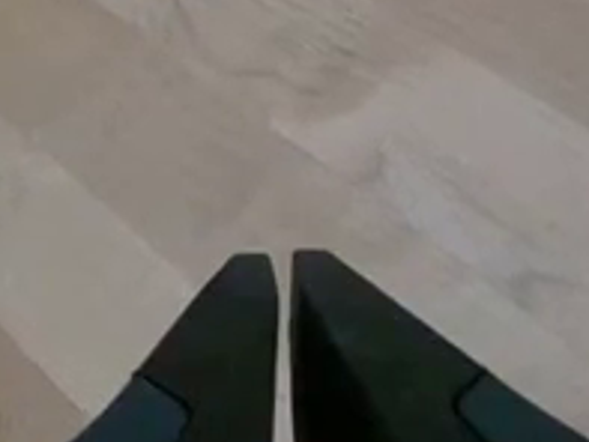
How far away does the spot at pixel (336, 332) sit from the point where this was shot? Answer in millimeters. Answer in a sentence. The camera is 85 mm from the spot at pixel (336, 332).
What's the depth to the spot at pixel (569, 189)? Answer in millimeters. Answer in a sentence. The camera is 250 mm from the spot at pixel (569, 189).
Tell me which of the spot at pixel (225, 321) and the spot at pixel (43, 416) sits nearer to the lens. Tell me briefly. Looks like the spot at pixel (225, 321).
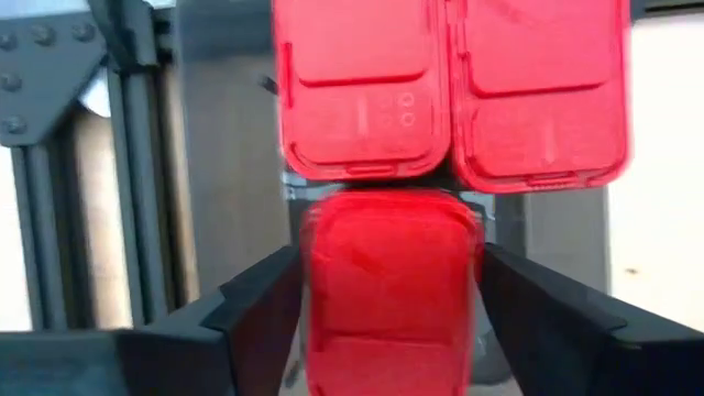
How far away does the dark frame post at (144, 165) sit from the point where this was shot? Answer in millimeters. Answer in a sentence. The camera is 173 mm from the dark frame post at (144, 165).
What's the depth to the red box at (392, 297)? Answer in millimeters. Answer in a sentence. The camera is 96 mm from the red box at (392, 297).
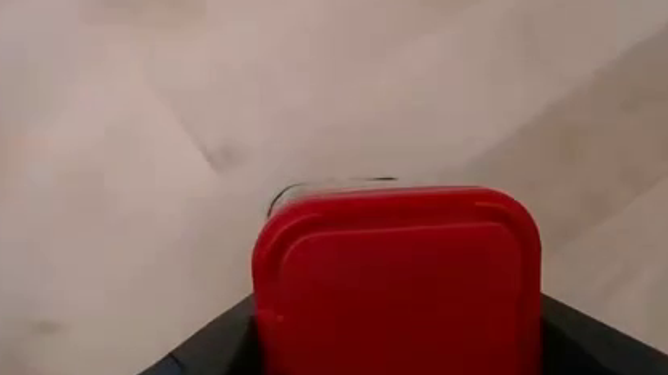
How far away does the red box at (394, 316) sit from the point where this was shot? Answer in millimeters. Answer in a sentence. The camera is 79 mm from the red box at (394, 316).
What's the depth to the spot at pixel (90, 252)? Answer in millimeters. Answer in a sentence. The camera is 182 mm from the spot at pixel (90, 252).
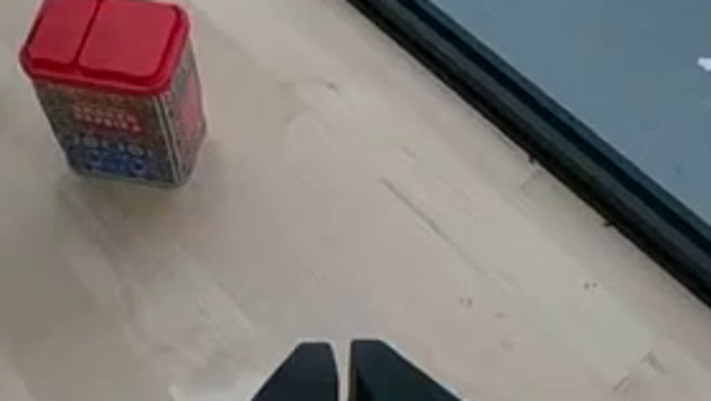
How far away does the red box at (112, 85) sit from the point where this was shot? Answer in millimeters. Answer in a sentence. The camera is 327 mm from the red box at (112, 85).
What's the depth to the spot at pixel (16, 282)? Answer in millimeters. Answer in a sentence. The camera is 363 mm from the spot at pixel (16, 282).
